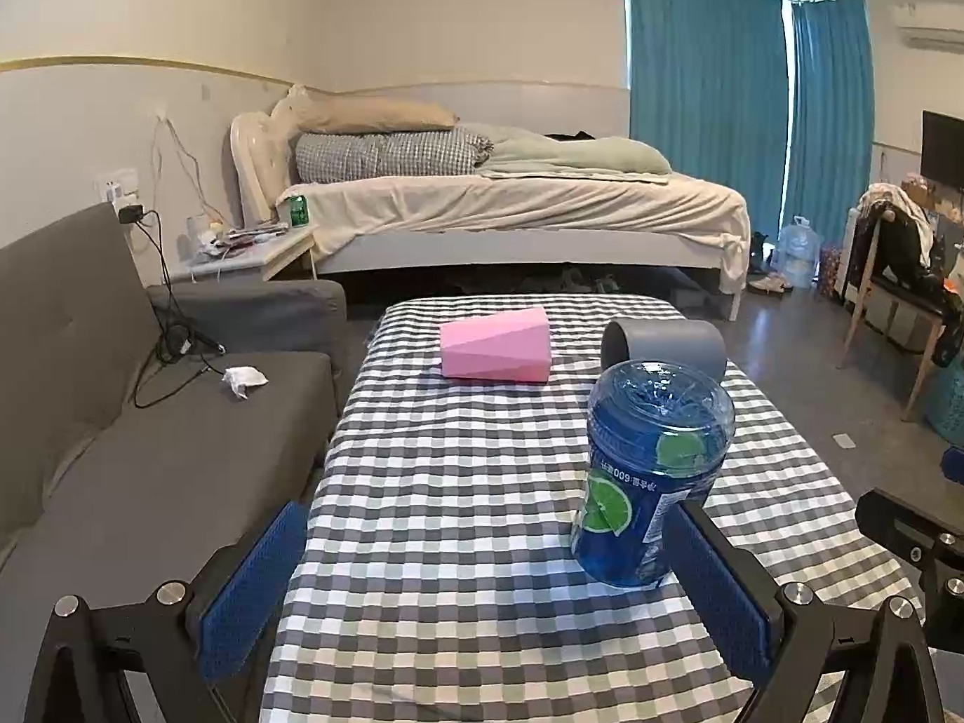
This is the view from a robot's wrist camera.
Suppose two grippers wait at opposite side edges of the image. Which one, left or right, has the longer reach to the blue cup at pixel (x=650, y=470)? Left.
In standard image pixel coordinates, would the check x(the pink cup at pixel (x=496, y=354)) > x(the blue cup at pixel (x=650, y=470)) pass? No.
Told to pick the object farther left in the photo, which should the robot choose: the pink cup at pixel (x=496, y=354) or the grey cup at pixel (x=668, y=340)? The pink cup.
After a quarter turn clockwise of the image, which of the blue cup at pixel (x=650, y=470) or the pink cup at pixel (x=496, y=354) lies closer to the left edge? The blue cup.
